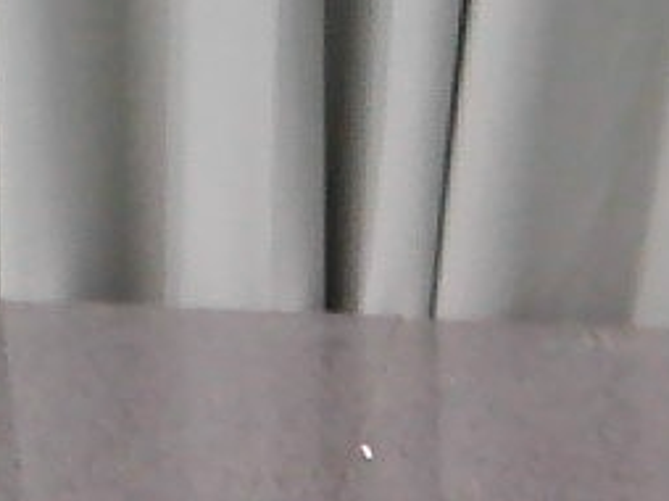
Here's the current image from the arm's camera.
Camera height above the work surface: 19.3 cm
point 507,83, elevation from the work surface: 12.4 cm
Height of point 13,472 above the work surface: 0.0 cm
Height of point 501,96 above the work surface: 11.7 cm
